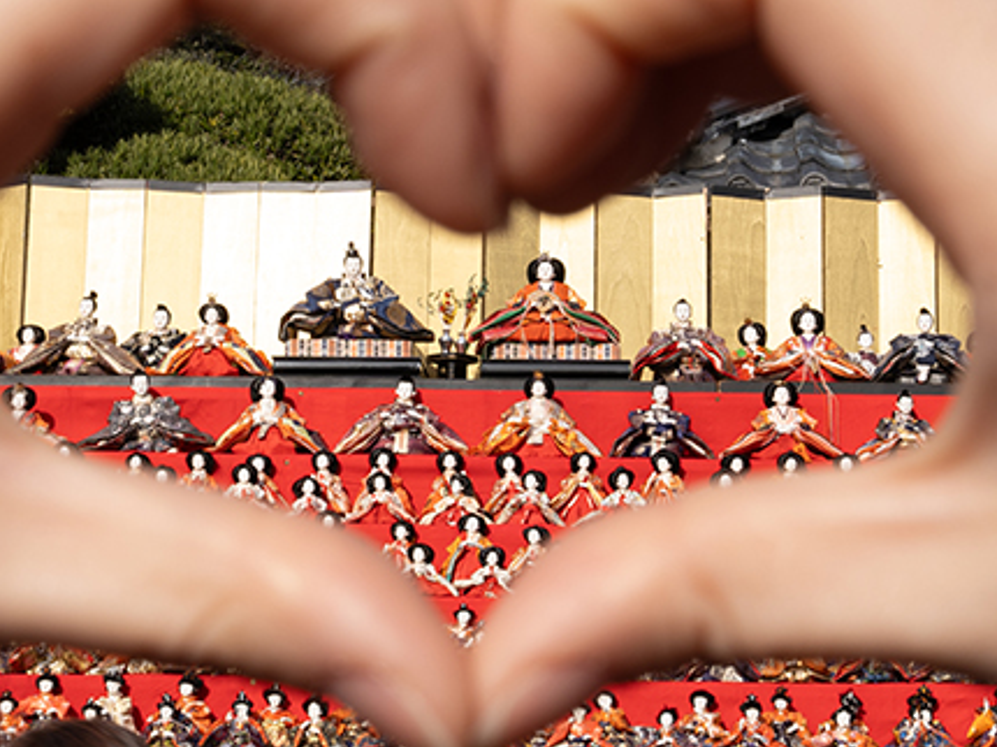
[request] For this image, determine the depth of the orange kimono doll at pixel 782,425.
[reply] Depth: 4.41 m.
